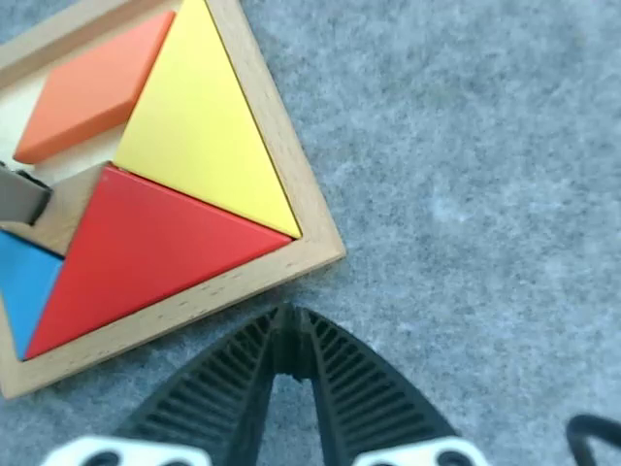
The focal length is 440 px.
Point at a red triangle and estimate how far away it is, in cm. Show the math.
Pixel: (147, 242)
Edge pixels: (103, 173), (159, 300)
Size in pixels = √((159 - 103)² + (300 - 173)²) = 139 px
True size ≈ 4.6 cm
Distance = focal length · true size / size in pixels = 440 · 4.6 / 139 = 14.6 cm
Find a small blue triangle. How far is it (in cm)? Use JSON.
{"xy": [29, 269], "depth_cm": 14.3}
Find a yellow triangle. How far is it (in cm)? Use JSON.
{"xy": [192, 141], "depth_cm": 14.0}
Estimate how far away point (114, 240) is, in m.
0.140
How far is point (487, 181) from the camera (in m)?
0.133
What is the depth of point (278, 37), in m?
0.150
